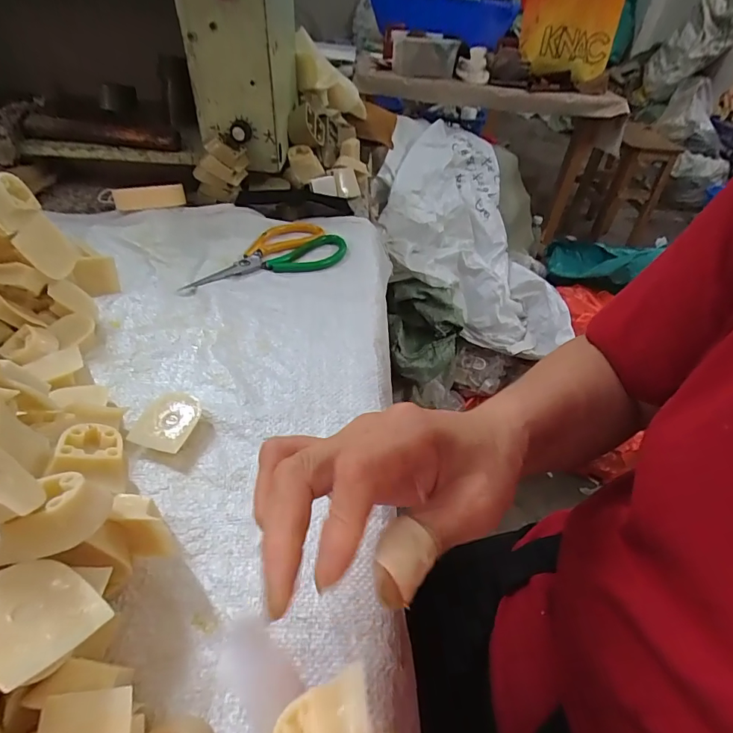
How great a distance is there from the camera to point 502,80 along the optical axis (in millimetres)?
1424

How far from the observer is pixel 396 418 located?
172mm

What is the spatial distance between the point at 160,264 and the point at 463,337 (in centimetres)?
80.9

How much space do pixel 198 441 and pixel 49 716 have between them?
6.71 inches

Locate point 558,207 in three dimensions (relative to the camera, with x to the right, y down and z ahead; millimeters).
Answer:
(791, -653, 1832)

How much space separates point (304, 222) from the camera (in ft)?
1.897

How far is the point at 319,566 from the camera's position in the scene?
5.92 inches

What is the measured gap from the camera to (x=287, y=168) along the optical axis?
63.6cm

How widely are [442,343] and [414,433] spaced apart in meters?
0.910

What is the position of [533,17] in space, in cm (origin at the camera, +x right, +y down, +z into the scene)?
(58.1, -121.6, 155.1)

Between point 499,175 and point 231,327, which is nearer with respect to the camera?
point 231,327

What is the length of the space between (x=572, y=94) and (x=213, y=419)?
1.660 metres

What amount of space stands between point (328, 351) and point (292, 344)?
3.5 cm

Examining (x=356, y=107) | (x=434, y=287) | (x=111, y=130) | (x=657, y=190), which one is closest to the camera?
(x=111, y=130)

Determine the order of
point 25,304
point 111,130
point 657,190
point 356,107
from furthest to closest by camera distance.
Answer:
point 657,190, point 356,107, point 111,130, point 25,304

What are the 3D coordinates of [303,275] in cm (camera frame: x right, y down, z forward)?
(-7.0, -10.2, 49.6)

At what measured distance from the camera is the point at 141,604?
243mm

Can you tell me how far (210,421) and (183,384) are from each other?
49mm

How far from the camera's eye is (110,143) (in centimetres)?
61.2

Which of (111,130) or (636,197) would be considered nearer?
(111,130)

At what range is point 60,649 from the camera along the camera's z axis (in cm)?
16.3

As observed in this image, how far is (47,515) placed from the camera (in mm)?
188

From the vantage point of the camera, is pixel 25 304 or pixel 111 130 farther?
pixel 111 130
